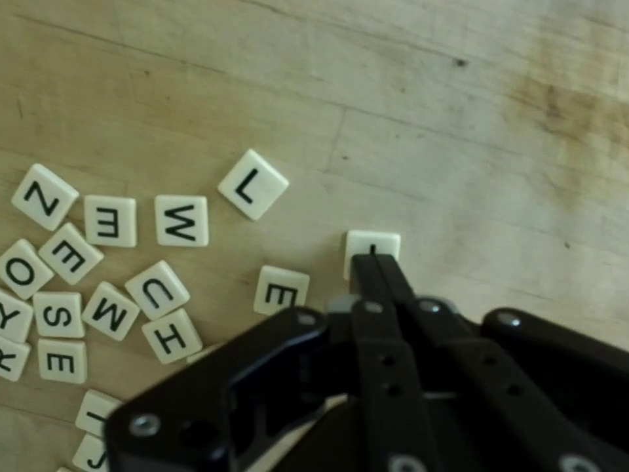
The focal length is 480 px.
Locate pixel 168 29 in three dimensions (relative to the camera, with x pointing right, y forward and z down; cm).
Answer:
(-4.9, 15.7, -6.8)

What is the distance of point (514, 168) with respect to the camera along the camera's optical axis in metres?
0.168

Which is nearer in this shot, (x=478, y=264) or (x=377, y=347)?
(x=377, y=347)

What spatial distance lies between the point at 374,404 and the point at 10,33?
168 millimetres

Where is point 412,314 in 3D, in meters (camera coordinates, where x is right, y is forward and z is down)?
(0.025, 0.127, 0.020)

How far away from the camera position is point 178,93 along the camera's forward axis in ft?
0.534

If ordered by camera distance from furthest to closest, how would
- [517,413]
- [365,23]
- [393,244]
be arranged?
[393,244]
[365,23]
[517,413]

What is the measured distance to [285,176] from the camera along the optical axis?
0.170 meters

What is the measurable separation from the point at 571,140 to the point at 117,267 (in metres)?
0.168

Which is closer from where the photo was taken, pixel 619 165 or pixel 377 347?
pixel 377 347

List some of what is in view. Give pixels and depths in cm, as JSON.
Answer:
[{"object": "dark stroke", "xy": [373, 248], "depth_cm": 17.5}]

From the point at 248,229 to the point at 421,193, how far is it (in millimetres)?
63

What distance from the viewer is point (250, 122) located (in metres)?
0.165

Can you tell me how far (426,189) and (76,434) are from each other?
18.2cm

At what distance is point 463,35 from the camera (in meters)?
0.156

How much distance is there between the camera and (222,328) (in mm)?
190

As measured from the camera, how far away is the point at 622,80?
15.9cm

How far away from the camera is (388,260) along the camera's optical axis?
0.534 feet
